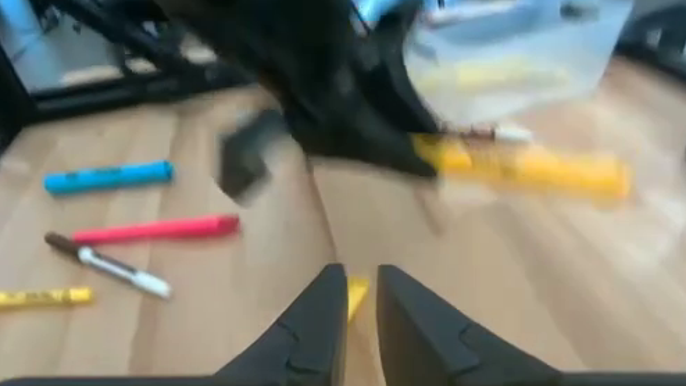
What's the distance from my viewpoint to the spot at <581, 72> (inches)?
~18.1 inches
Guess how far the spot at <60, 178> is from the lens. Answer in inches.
~15.8 inches
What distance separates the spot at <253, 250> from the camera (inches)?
~12.9 inches
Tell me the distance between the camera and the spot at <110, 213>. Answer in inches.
~14.9 inches
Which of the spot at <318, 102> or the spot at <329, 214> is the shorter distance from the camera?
the spot at <318, 102>
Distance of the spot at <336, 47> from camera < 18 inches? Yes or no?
yes
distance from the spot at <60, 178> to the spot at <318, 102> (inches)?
~11.7 inches
